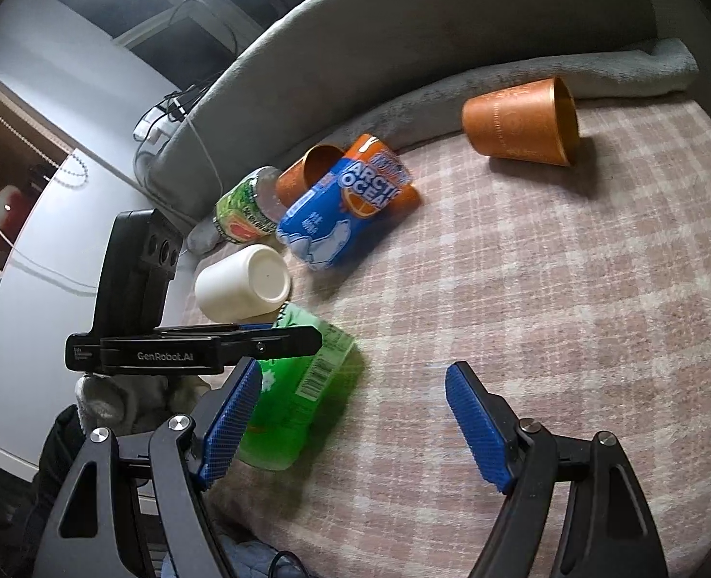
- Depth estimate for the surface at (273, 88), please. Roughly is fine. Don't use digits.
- two hundred eighty millimetres
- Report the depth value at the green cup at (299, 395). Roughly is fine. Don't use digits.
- one hundred seventy-six millimetres
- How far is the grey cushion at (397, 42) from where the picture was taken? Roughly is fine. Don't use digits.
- two hundred fourteen millimetres
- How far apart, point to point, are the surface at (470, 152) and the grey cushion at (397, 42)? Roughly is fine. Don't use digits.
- one hundred thirty-two millimetres
